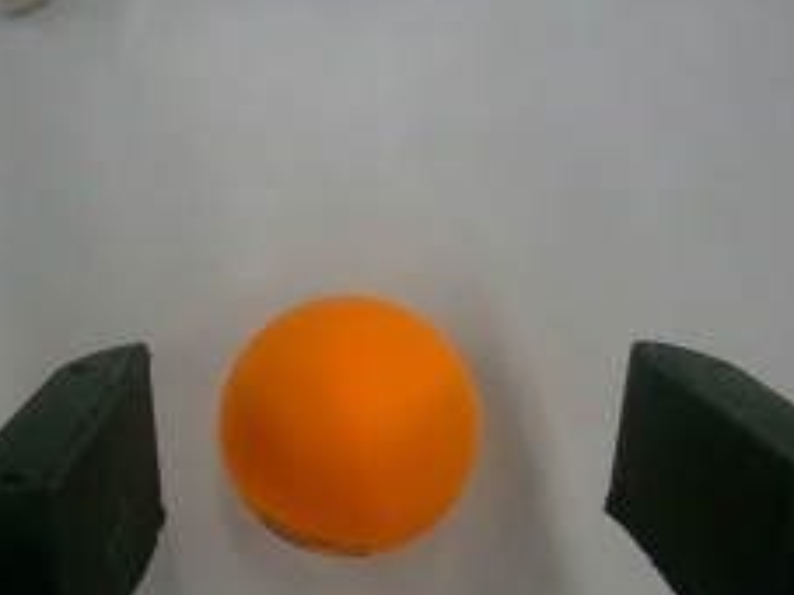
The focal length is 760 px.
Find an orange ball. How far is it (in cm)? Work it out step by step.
Location: (348, 390)
Edges: (222, 427), (477, 427)
Span in the image = 477 - 222 = 255 px
Real span ~ 3.7 cm
Distance = focal length * real span / span in the image = 760 * 3.7 / 255 = 11.0 cm
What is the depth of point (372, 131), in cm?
14.4
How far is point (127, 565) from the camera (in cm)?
9.1
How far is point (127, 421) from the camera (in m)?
0.092
